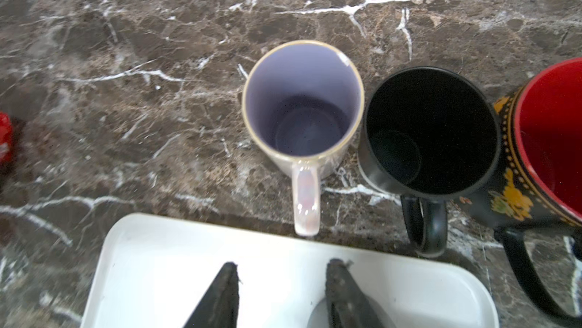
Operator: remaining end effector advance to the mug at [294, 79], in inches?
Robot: 5.6
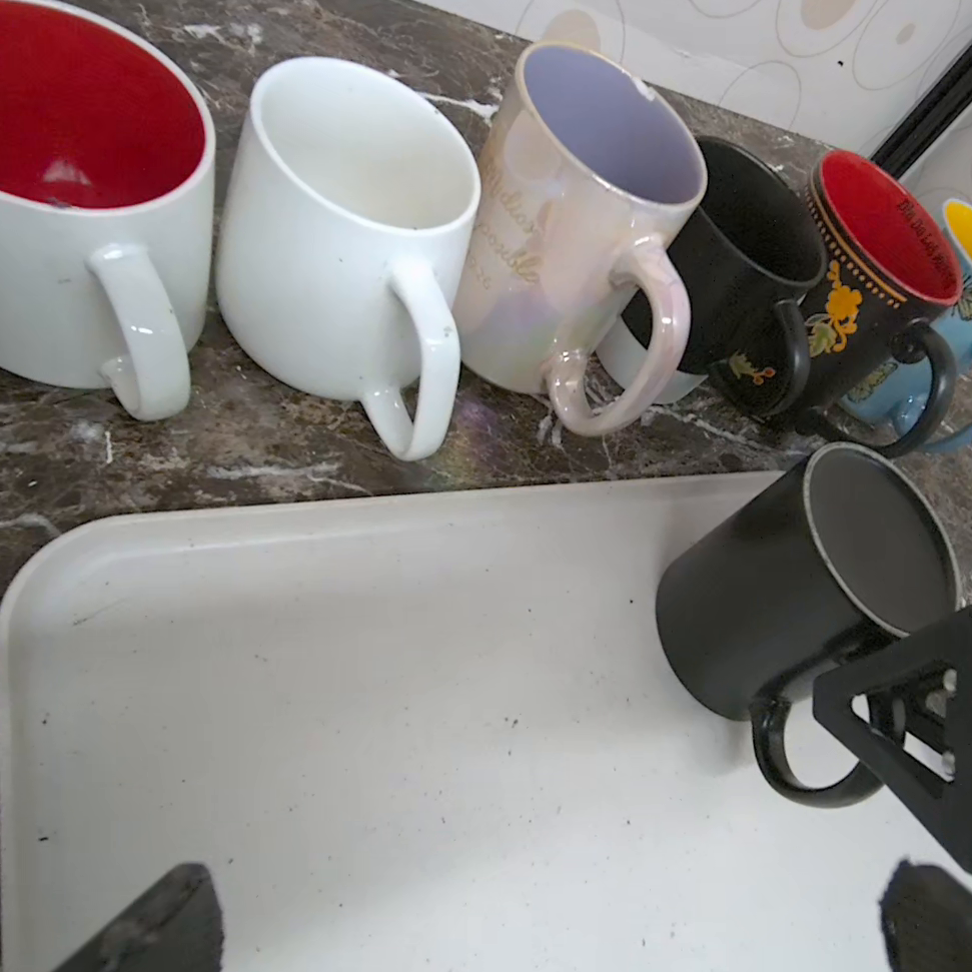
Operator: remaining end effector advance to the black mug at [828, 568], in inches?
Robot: 5.4
